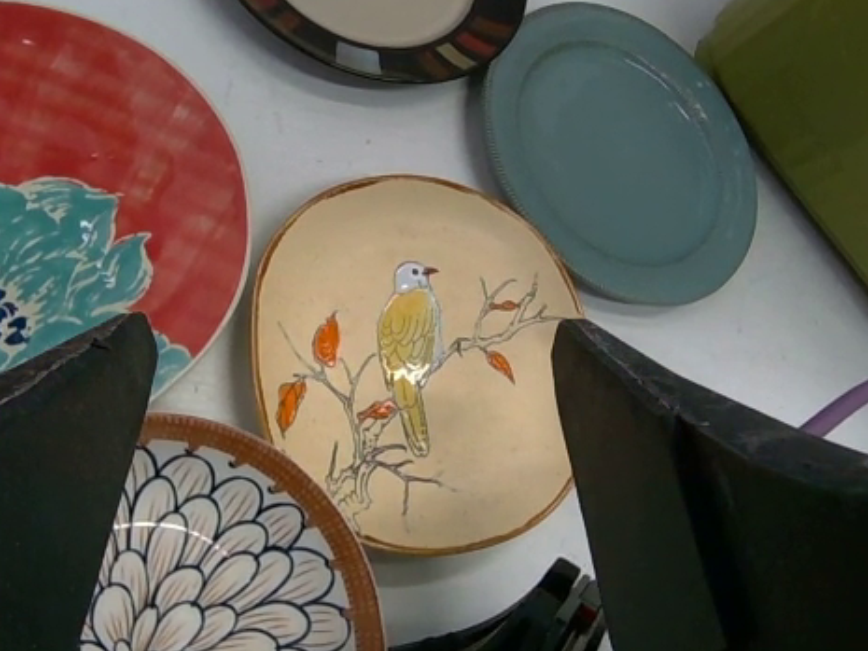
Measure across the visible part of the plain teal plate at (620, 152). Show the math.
True size ~ 21.0 cm
Edges: (517, 35), (729, 275)
Size in the image = sqrt((729 - 517)**2 + (275 - 35)**2) = 320 px
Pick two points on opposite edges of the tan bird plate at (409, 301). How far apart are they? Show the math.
True size ~ 19.5 cm
Edges: (403, 551), (423, 177)
Size in the image = sqrt((423 - 403)**2 + (551 - 177)**2) = 375 px
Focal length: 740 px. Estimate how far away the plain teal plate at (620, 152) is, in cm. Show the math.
Depth = focal length * true size / size in the image = 740 * 21.0 / 320 = 48.6 cm
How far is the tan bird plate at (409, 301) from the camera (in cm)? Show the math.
Depth = focal length * true size / size in the image = 740 * 19.5 / 375 = 38.5 cm
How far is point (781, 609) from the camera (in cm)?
6.6
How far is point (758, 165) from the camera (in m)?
0.550
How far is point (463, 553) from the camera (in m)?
0.348
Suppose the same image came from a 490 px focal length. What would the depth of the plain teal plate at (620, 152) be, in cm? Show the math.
Depth = focal length * true size / size in the image = 490 * 21.0 / 320 = 32.2 cm
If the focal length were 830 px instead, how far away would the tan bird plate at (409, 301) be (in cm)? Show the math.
Depth = focal length * true size / size in the image = 830 * 19.5 / 375 = 43.2 cm
